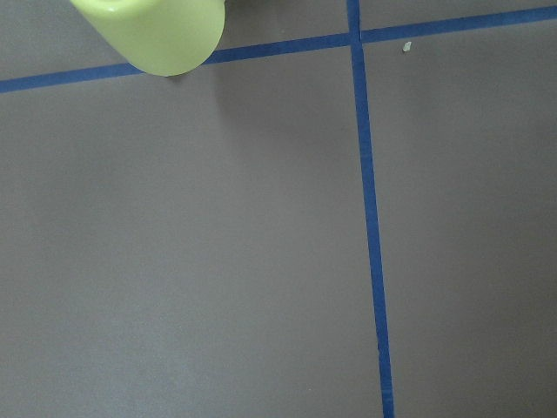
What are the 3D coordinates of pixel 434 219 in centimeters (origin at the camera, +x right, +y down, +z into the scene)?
(12.9, 0.7, 33.4)

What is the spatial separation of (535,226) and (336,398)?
223 mm

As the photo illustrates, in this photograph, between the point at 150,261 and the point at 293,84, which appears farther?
the point at 150,261

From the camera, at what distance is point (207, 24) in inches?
9.05

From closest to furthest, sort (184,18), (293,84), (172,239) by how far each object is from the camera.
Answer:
(184,18) → (293,84) → (172,239)

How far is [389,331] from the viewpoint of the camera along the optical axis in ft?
1.144

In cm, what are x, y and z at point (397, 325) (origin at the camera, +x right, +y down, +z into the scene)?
(10.1, 9.8, 34.7)

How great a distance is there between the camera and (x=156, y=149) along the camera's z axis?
1.115 feet

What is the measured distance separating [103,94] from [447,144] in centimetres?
28.6

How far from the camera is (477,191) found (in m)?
0.330

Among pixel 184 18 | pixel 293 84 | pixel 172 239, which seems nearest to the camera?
pixel 184 18

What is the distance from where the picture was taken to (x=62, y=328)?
0.365 metres

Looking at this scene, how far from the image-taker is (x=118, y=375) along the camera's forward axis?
0.368 m

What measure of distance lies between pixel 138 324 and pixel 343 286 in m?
0.184

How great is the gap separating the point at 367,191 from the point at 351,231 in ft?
0.118

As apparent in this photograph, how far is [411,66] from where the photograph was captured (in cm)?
32.1

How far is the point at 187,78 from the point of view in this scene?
331 mm

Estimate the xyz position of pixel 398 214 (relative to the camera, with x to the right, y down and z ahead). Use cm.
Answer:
(9.9, 0.3, 33.6)

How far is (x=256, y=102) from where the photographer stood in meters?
0.331

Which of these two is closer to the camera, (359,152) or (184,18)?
(184,18)

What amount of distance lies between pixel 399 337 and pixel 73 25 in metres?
0.378

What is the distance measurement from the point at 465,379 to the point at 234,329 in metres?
0.205
